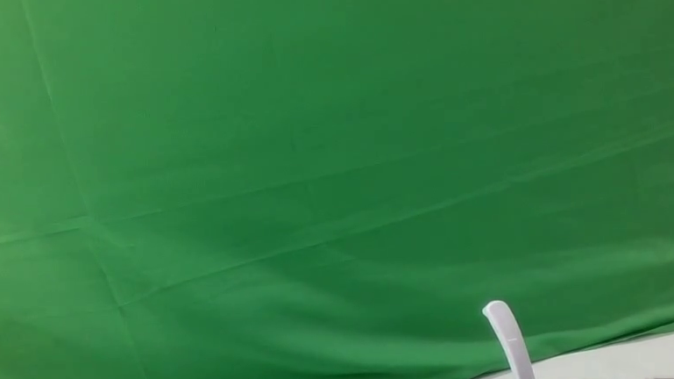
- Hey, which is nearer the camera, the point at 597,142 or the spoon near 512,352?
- the spoon near 512,352
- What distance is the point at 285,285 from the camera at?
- about 66 centimeters
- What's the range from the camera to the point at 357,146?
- about 68 centimeters
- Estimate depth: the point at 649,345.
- about 81 centimeters
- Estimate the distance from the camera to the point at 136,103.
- about 61 centimeters
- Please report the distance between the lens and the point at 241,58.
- about 64 centimeters
